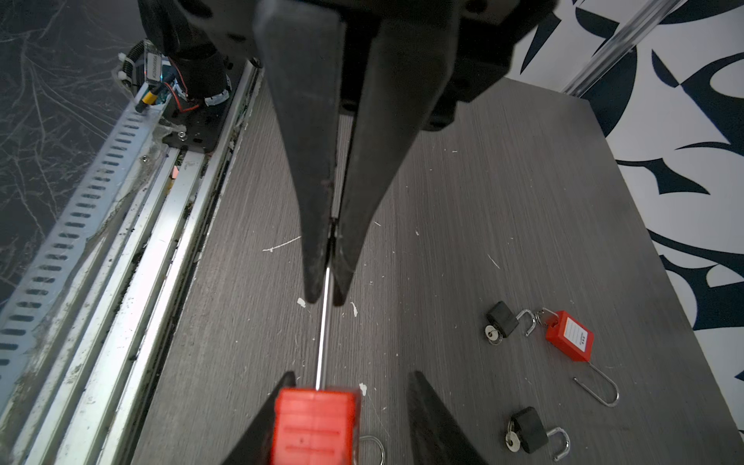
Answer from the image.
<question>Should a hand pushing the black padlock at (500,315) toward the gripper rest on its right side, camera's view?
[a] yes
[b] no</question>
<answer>[a] yes</answer>
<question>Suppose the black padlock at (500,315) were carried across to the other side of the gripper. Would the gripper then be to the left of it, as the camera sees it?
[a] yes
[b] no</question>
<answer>[b] no</answer>
